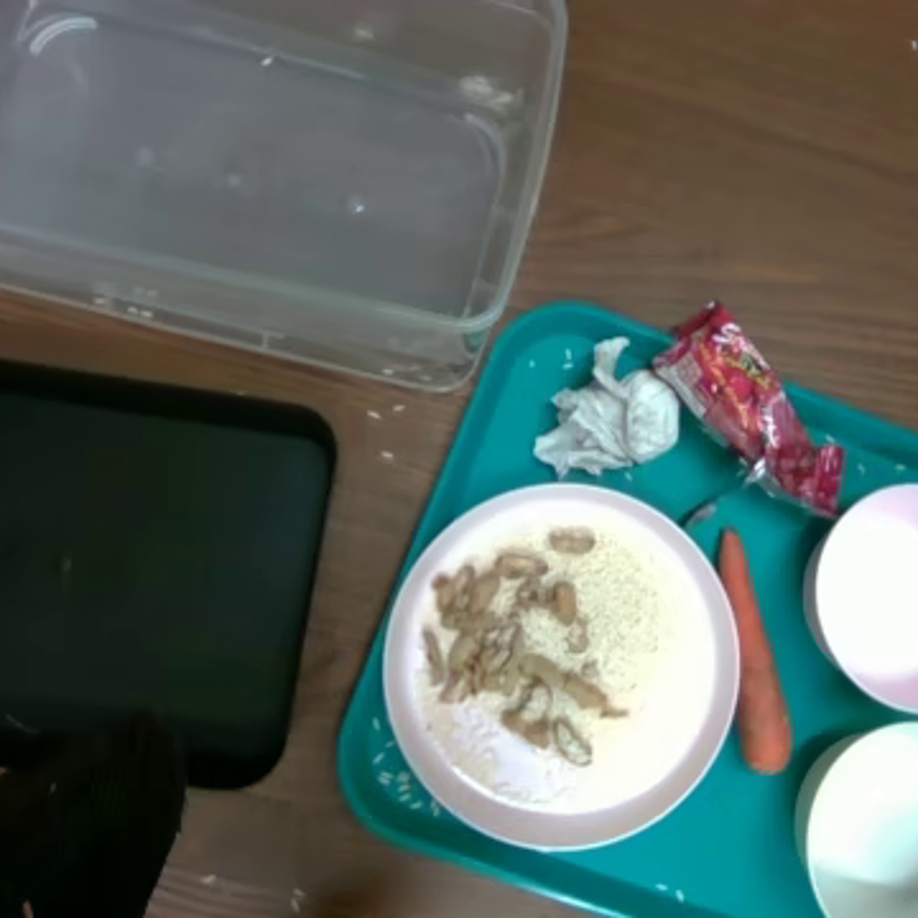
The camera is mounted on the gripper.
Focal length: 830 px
To move the teal tray at (710,865) toward the frame edge it is already nearest, should the wrist yaw right or left?
A: left
B: right
=> A: left
Does the teal tray at (710,865) appear somewhere other than right of the photo's centre?
A: no
B: yes
=> A: no
Would pushing the red wrapper at (715,371) toward the gripper mean moving it rightward in the camera's view?
A: yes
B: no
=> B: no
Would a small rightward step of the gripper, as seen by the wrist camera, shrink its side-to-side gap to the red wrapper at (715,371)?
A: no
B: yes
=> B: yes
